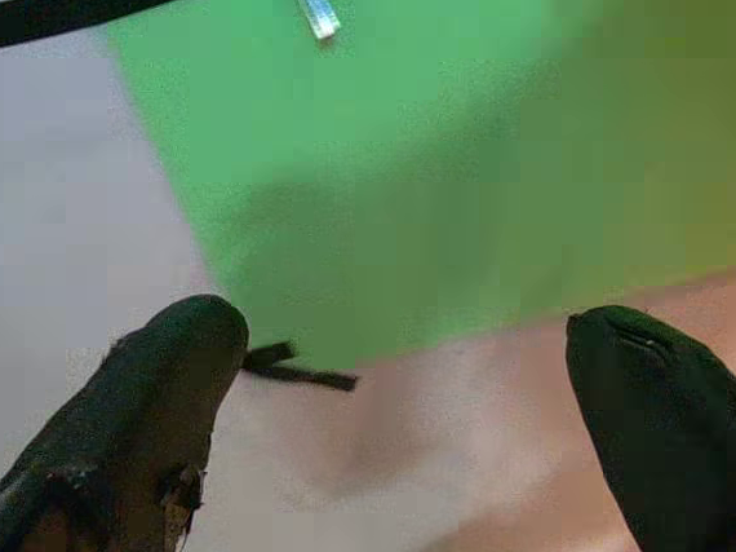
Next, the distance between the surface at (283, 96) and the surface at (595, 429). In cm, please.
22.6 centimetres
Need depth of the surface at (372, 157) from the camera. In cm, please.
29.2 centimetres
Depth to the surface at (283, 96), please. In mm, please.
265 millimetres
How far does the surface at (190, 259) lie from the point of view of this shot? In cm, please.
31.4 centimetres
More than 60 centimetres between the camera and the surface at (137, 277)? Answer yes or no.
no
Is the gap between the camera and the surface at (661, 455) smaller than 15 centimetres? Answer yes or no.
yes
